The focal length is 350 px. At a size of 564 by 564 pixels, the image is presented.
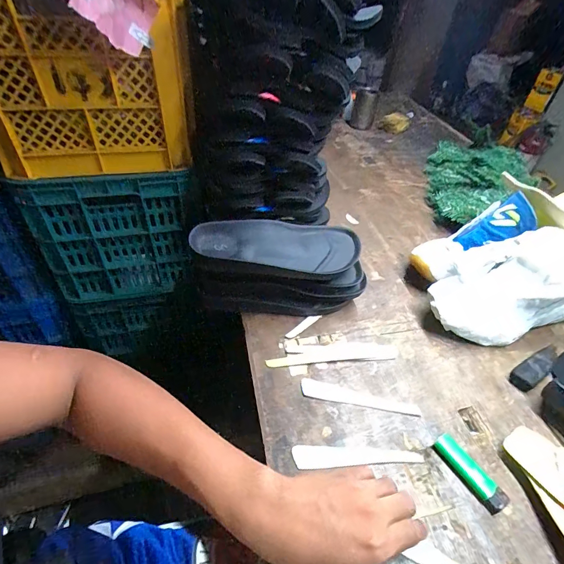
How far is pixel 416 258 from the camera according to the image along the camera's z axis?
0.582 metres

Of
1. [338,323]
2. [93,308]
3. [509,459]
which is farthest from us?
[93,308]

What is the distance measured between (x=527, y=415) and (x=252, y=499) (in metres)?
0.366

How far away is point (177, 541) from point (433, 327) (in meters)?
0.446

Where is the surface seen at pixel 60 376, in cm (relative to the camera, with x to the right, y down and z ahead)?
(-20.3, 8.7, 31.7)

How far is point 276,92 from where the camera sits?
540 mm

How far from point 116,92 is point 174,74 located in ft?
0.322

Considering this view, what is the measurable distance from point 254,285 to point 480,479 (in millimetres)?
349

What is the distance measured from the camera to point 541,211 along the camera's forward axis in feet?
1.696

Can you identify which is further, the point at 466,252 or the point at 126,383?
the point at 466,252

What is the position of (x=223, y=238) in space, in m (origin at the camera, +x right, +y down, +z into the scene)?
(-0.084, -0.062, 0.496)

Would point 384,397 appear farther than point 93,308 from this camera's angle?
No

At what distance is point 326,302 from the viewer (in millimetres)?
530

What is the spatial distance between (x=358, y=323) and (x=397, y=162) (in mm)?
611

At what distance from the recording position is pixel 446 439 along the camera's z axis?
15.62 inches

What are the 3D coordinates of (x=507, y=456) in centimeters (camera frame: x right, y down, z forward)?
(25.3, 19.5, 38.7)

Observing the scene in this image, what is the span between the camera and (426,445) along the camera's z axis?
39.8 cm

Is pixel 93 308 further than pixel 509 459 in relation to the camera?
Yes

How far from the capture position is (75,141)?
0.580m

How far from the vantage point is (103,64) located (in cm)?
51.4

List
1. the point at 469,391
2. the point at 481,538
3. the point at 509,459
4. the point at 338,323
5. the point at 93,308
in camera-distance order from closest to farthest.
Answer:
the point at 481,538 < the point at 509,459 < the point at 469,391 < the point at 338,323 < the point at 93,308

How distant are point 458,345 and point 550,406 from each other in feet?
0.406

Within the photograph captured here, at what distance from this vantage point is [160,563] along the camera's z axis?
1.314 ft
